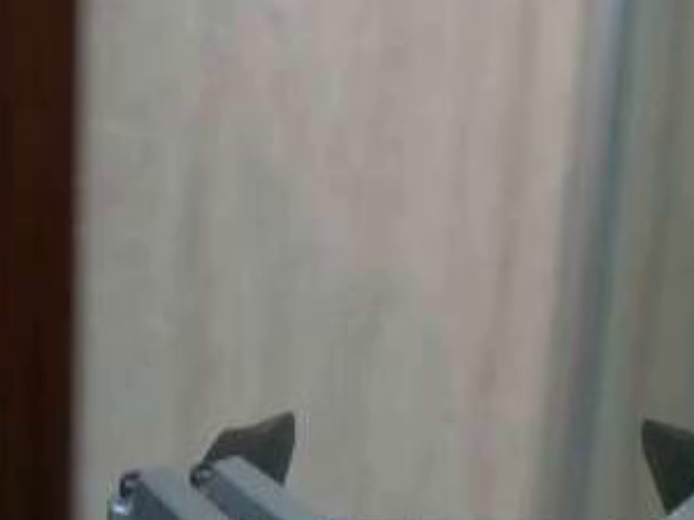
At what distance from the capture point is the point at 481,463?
0.63 m

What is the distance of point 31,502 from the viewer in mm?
538

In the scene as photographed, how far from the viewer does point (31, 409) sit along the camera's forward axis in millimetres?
532

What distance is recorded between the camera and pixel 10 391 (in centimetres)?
52.9

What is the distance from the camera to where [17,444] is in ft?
1.75

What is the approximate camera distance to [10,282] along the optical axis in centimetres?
52.5

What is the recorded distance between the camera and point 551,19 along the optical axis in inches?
27.23
